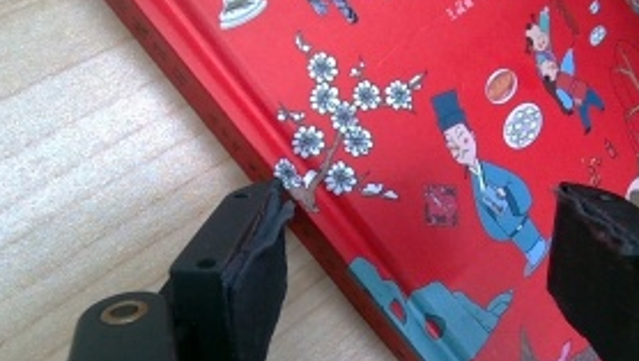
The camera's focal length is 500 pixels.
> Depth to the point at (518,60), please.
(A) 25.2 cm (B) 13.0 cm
B
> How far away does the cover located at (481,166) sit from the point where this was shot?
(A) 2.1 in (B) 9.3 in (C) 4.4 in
C
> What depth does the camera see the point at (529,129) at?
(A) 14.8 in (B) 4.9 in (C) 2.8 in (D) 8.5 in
B
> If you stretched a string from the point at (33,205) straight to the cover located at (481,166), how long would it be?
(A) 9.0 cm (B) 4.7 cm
A
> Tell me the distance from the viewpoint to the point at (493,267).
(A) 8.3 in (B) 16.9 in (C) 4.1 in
C
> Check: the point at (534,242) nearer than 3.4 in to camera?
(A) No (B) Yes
A
